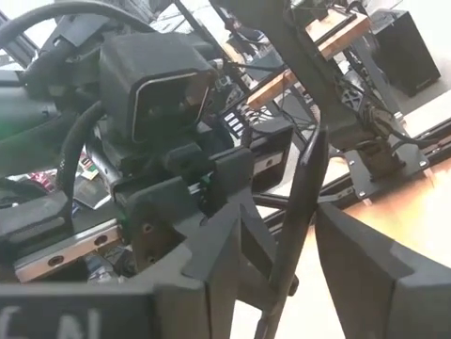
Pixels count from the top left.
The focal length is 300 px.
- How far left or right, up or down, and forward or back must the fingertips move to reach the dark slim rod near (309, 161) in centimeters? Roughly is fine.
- right: 1 centimetre; up: 2 centimetres; back: 0 centimetres
